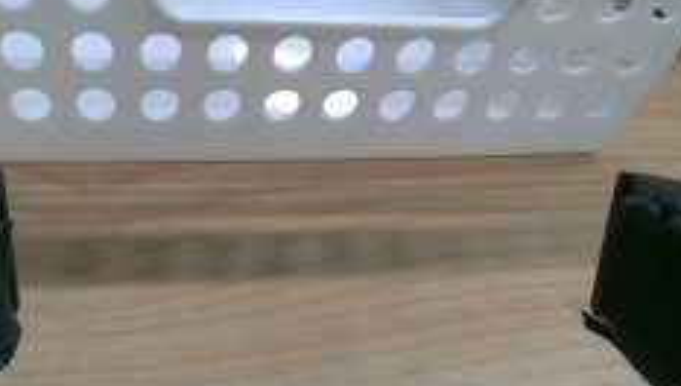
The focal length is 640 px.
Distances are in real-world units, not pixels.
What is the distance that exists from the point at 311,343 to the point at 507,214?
0.232ft

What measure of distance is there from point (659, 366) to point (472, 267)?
2.87 inches

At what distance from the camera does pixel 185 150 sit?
0.530 ft

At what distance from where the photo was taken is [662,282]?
0.291 feet

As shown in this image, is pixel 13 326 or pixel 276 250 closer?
pixel 13 326

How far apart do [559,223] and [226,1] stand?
0.134m

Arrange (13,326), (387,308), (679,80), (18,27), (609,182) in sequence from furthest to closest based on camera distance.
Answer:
(679,80)
(609,182)
(387,308)
(18,27)
(13,326)

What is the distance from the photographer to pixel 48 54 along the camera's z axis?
0.422 ft

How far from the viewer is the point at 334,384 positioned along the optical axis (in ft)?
0.434

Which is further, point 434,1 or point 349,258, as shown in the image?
point 434,1

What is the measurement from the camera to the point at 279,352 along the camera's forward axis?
0.134m

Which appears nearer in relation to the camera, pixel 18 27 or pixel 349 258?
pixel 18 27

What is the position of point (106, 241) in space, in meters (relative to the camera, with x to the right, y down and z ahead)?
(-0.055, 0.011, 0.143)

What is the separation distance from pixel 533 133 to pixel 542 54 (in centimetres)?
2.9

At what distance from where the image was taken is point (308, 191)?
0.169 metres

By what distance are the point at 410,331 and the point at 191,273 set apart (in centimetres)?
5.1

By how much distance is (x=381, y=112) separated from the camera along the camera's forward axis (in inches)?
6.58

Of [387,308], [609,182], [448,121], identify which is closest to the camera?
[387,308]

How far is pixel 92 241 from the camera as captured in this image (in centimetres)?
14.2

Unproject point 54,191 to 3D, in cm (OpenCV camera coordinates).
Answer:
(-7.1, 0.0, 15.0)

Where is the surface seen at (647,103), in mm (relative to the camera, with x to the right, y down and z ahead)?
(103, -30, 234)

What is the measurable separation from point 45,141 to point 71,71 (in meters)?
0.024

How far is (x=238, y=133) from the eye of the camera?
0.526 ft
